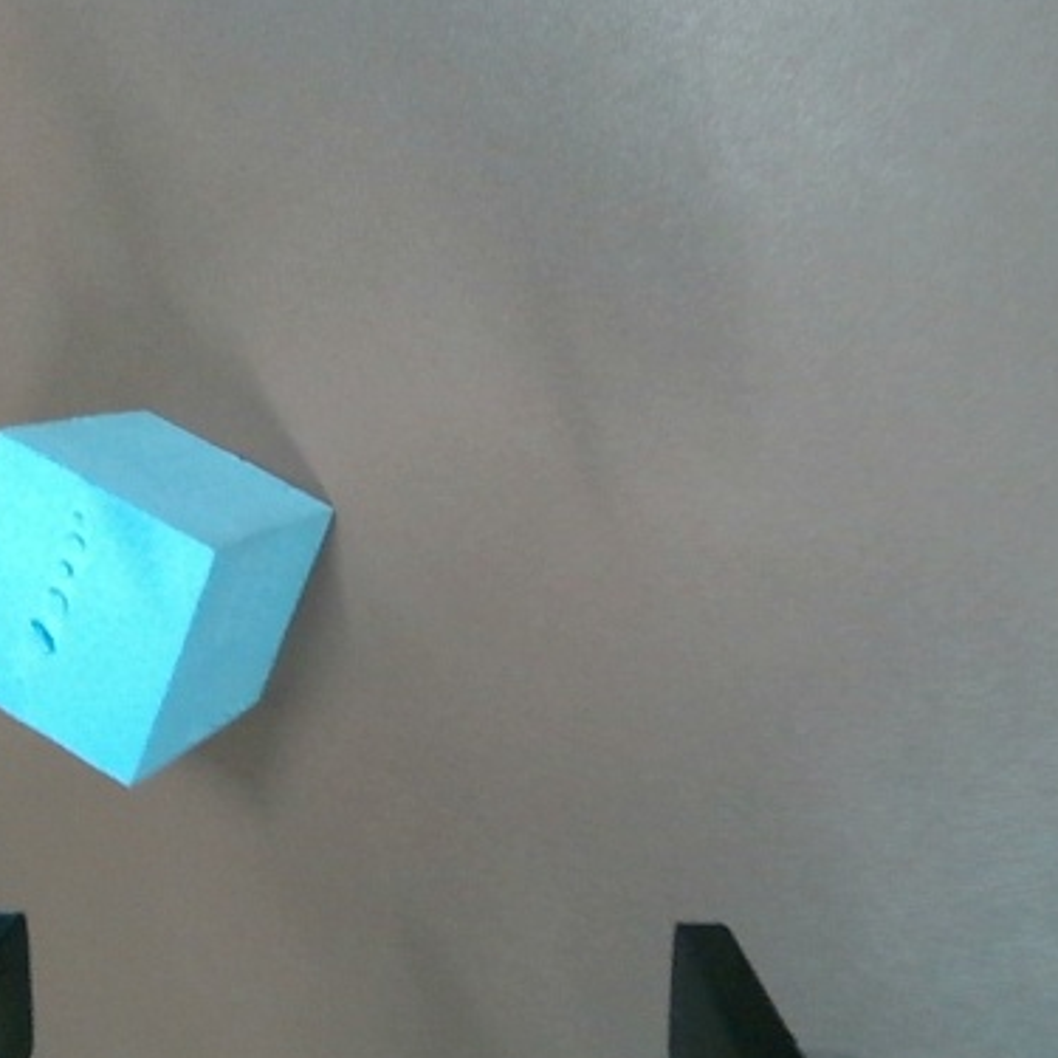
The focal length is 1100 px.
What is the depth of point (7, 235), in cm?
29.0
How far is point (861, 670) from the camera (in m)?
0.247
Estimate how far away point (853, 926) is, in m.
0.260
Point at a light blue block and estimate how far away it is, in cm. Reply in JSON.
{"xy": [134, 565], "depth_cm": 22.7}
